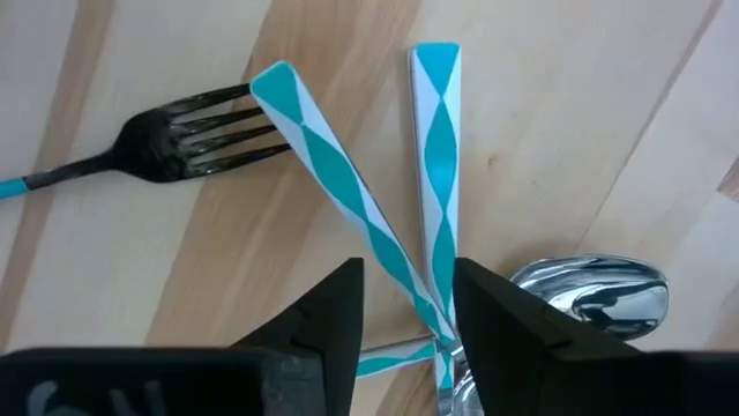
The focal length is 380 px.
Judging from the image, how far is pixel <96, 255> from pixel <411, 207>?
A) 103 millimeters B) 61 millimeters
A
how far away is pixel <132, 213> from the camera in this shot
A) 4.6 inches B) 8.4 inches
A
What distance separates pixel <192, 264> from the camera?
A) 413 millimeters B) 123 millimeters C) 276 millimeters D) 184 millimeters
B
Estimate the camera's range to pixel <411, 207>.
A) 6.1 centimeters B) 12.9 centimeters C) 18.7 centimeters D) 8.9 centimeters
B
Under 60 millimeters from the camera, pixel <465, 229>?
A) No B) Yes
A
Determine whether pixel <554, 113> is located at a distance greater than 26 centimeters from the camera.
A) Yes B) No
B
